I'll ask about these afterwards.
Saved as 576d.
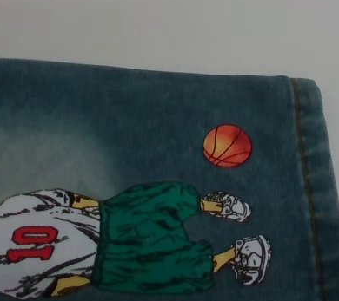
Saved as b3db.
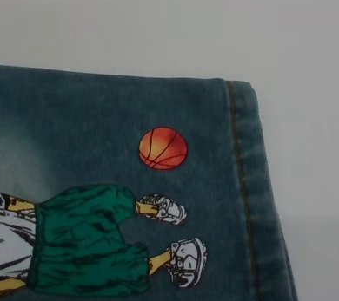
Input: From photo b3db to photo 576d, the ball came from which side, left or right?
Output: left
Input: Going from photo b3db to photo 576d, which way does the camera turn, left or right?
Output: left
